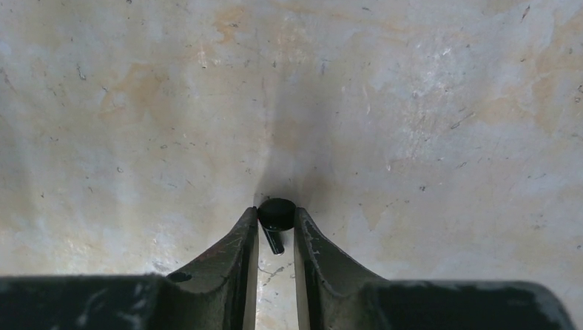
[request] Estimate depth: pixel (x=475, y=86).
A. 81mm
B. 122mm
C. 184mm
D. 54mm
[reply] B
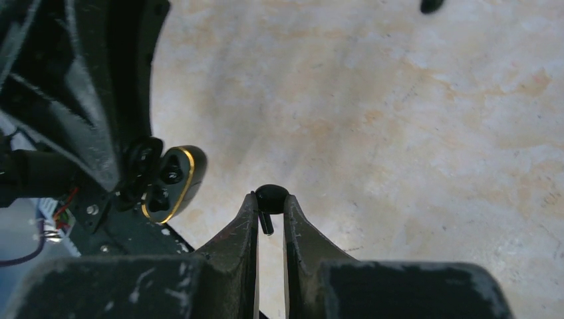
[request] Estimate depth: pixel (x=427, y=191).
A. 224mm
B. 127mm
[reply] A
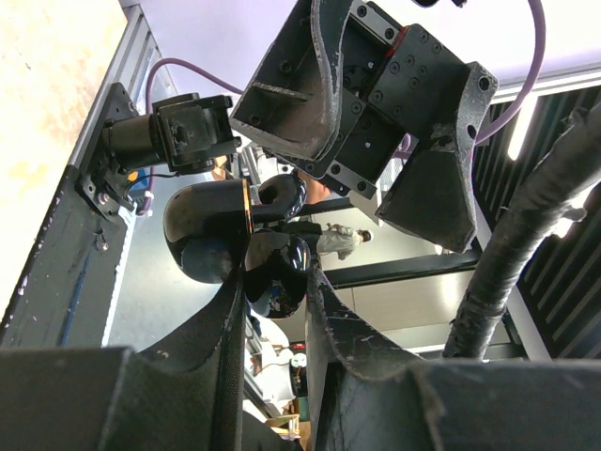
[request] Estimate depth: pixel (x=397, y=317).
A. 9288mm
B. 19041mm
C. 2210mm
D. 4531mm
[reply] D
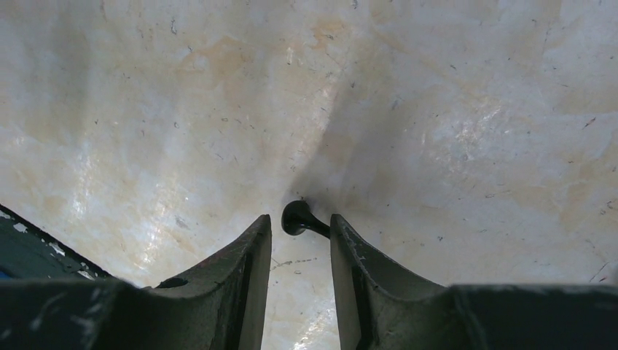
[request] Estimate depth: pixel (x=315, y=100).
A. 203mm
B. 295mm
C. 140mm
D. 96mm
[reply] C
